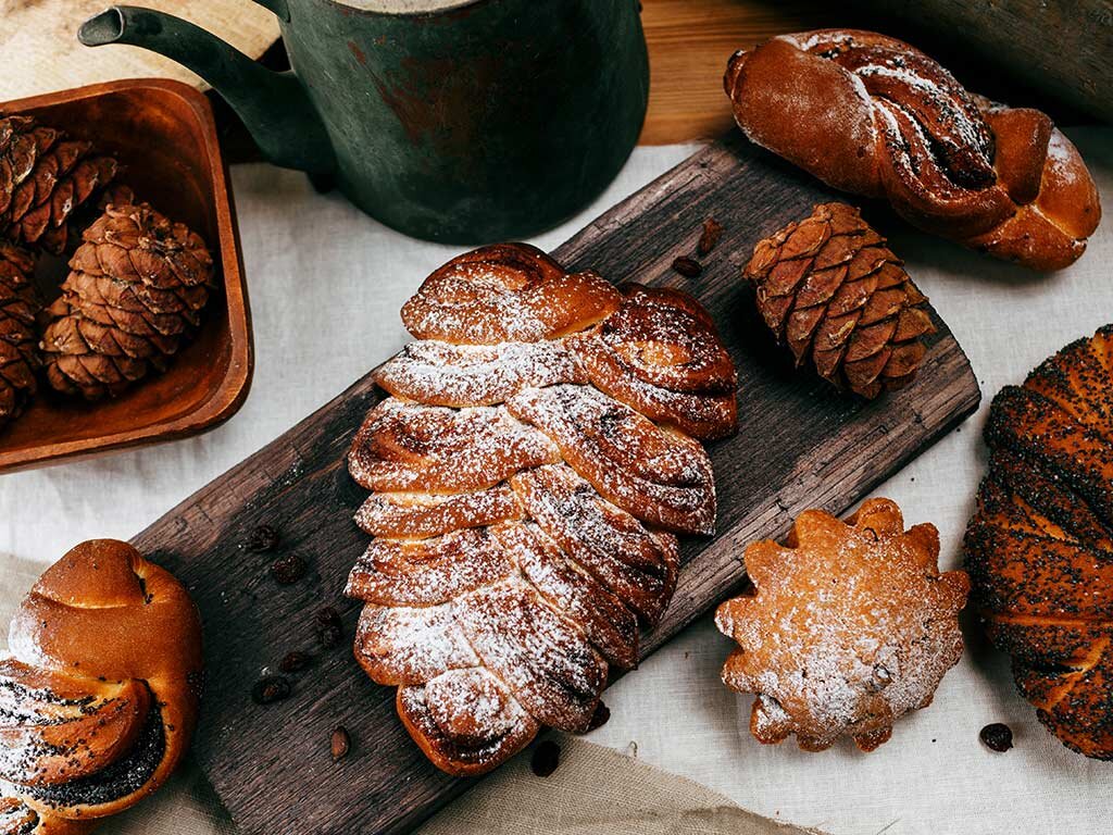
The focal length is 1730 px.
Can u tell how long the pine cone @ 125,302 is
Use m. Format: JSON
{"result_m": 0.069}

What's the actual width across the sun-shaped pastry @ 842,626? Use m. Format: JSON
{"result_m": 0.089}

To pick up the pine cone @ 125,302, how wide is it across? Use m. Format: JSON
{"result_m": 0.046}

